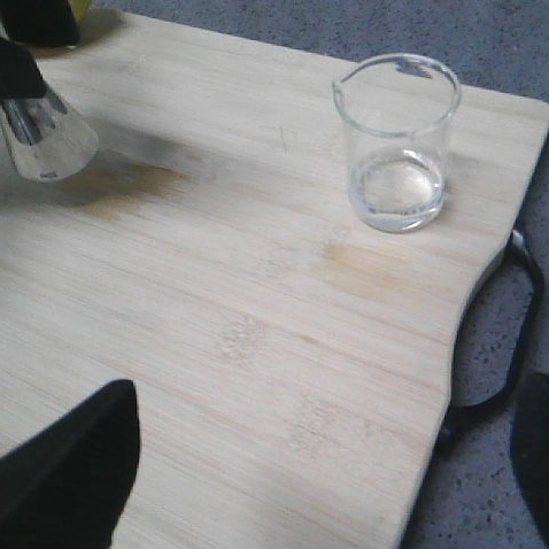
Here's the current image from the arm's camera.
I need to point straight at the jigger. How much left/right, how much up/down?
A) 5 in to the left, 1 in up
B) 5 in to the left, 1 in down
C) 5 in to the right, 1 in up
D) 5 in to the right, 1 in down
A) 5 in to the left, 1 in up

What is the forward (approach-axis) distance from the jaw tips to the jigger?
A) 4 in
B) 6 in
B) 6 in

